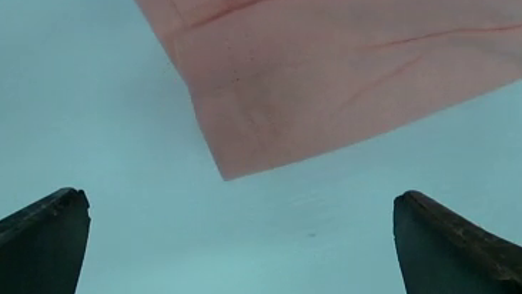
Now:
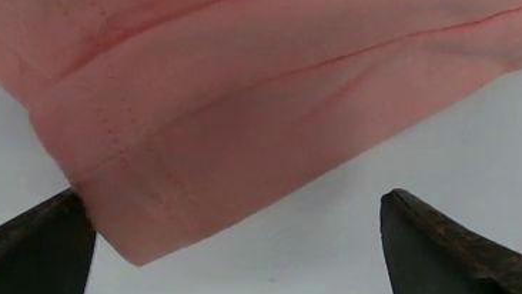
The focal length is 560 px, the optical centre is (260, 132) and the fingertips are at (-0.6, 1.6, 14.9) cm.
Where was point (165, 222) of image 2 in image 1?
[254, 145]
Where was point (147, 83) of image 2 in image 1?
[263, 41]
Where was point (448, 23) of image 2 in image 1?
[485, 26]
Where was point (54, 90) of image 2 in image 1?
[192, 34]
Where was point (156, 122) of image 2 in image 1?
[263, 67]
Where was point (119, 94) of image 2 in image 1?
[241, 46]
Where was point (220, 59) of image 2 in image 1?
[318, 33]
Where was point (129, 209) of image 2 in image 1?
[230, 128]
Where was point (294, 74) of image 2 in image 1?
[370, 48]
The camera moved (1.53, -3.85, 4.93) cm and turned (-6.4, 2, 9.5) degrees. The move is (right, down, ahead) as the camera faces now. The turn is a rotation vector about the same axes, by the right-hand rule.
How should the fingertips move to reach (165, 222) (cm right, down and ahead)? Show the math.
Match in image 1: (254, 145)
Lens distortion: small
Without the rotation = (254, 145) rotated by (6.4, -2, -9.5) degrees = (231, 85)
Disparity in y = 85 - 222 = -137 px
Pixels from centre = 85 - 132 = -47 px
Depth = (focal length × move down - pixels from centre × move ahead) / disparity = (560 × (-3.85) - (-47) × 4.93) / (-137) = (-2156 - (-231.71)) / (-137) = -1924.29 / (-137) = 14.0 cm
Right of the camera = (x - centre x) × depth / focal length = (165 - 260) × 14.0 / 560 = -2.4 cm
Down from the camera = (y - centre y) × depth / focal length = (222 - 132) × 14.0 / 560 = 2.2 cm
From the fingertips = (right, down, depth) - fingertips = (-2.4, 2.2, 14.0) - (-0.6, 1.6, 14.9) = (-1.8, 0.6, -0.9) cm
Would the fingertips close on that exact spot? yes
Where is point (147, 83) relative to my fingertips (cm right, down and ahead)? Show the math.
Match in image 1: (263, 41)
Lens distortion: small
Without the rotation = (263, 41) rotated by (6.4, -2, -9.5) degrees = (223, -22)
Disparity in y = -22 - 83 = -105 px
Pixels from centre = -22 - 132 = -154 px
Depth = (focal length × move down - pixels from centre × move ahead) / disparity = (560 × (-3.85) - (-154) × 4.93) / (-105) = (-2156 - (-759.22)) / (-105) = -1396.78 / (-105) = 13.3 cm
Right of the camera = (x - centre x) × depth / focal length = (147 - 260) × 13.3 / 560 = -2.7 cm
Down from the camera = (y - centre y) × depth / focal length = (83 - 132) × 13.3 / 560 = -1.2 cm
From the fingertips = (right, down, depth) - fingertips = (-2.7, -1.2, 13.3) - (-0.6, 1.6, 14.9) = (-2.1, -2.8, -1.6) cm
Would the fingertips close on that exact spot? no
